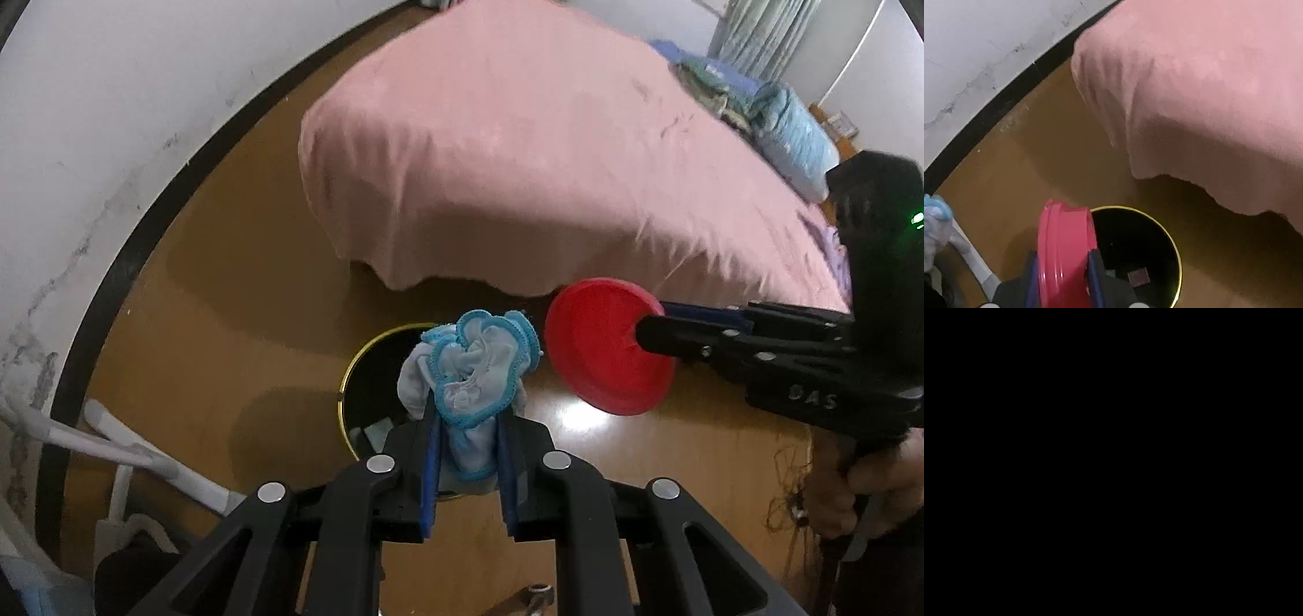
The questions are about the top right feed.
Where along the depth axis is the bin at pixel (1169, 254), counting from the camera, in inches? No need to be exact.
17 inches
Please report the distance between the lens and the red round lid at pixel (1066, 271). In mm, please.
105 millimeters
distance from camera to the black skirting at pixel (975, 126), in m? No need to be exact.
0.94 meters
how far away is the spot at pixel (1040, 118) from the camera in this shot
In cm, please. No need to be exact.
97 centimeters
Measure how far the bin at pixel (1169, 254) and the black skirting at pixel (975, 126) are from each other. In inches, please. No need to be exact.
33 inches
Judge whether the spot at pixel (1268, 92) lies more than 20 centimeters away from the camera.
Yep
